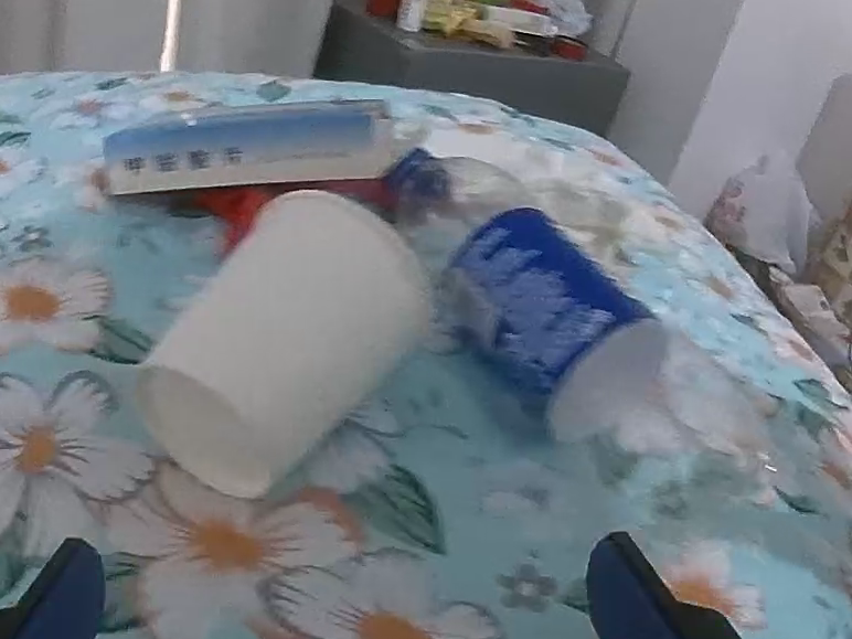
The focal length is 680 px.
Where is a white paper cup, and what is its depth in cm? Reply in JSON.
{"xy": [317, 305], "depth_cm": 19.8}
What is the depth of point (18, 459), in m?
0.197
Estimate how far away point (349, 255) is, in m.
0.208
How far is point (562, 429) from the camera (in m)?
0.246
